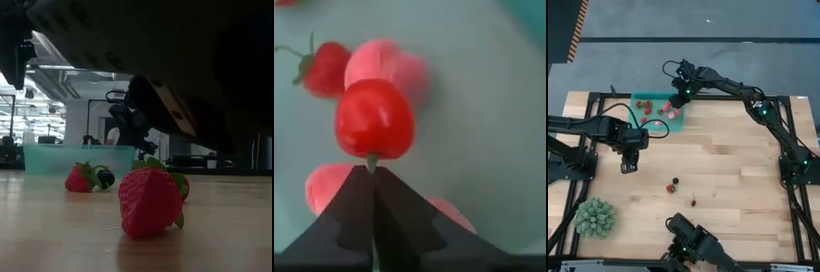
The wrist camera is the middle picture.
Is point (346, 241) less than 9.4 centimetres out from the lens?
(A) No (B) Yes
B

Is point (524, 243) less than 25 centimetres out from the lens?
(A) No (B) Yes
B

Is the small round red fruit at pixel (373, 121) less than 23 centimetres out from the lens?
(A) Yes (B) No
A

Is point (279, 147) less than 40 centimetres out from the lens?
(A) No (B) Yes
B

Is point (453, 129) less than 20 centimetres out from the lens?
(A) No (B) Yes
B

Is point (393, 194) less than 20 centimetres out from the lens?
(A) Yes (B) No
A

